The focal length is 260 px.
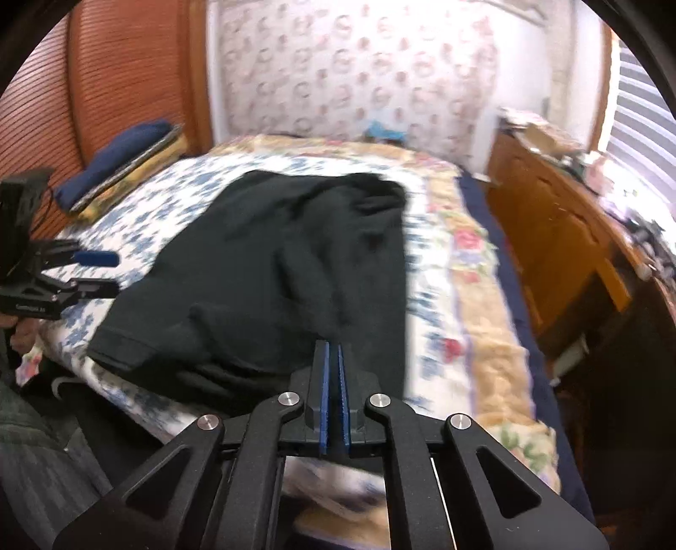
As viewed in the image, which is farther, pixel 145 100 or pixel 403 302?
pixel 145 100

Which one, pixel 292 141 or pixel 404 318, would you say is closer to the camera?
pixel 404 318

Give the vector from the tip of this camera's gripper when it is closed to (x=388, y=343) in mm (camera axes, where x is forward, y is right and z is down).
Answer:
(49, 39, 8)

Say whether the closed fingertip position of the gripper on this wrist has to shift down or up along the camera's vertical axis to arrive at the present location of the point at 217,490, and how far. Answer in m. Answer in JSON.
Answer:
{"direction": "down", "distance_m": 0.019}

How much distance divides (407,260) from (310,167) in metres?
0.271

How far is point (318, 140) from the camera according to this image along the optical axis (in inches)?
55.28

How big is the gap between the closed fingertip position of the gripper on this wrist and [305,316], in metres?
0.040

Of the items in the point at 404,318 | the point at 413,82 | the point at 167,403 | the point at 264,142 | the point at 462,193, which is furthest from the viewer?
the point at 413,82

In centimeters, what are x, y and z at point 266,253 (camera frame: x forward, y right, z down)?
(21.9, -5.6, -2.4)

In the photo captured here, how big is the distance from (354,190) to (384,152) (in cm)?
122.0

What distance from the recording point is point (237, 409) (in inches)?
5.33

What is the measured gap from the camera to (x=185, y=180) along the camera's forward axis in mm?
403

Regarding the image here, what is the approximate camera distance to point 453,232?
0.777 m

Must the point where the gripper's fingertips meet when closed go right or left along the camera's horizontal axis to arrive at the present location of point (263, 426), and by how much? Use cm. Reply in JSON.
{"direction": "left", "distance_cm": 2.0}

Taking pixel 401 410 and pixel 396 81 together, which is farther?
pixel 396 81

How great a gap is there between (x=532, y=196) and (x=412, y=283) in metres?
1.477

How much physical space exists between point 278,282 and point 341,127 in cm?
210.7

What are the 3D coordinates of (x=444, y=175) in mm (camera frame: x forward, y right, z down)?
(1162, 572, -535)

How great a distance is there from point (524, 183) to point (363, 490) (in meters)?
1.759

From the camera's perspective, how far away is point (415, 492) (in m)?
0.040

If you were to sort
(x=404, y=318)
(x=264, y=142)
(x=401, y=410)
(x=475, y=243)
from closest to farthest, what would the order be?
(x=401, y=410) → (x=404, y=318) → (x=475, y=243) → (x=264, y=142)

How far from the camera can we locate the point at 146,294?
0.599ft

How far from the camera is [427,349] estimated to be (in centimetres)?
18.8

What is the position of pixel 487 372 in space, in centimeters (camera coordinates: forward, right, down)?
(43.1, 31.1, 18.2)

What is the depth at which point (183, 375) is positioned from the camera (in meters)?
0.126

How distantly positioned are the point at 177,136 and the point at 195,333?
1.816 feet

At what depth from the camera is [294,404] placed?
71 mm
